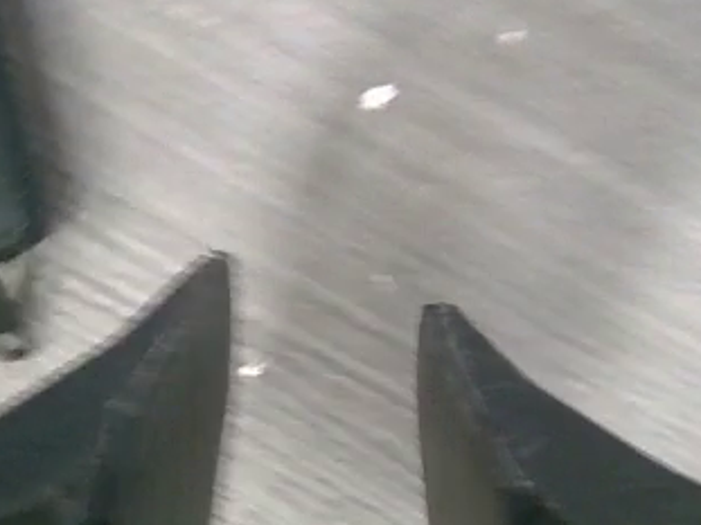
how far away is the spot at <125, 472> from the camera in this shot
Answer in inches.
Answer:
Its depth is about 3.4 in.
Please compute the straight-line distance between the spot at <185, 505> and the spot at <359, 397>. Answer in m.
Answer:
0.090 m
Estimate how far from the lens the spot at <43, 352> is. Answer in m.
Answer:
About 0.210 m.
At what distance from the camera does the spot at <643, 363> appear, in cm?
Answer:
Estimated at 20.0 cm.
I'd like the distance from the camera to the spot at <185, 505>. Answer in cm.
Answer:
11.8 cm or so.
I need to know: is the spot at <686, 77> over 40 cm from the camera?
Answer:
No.
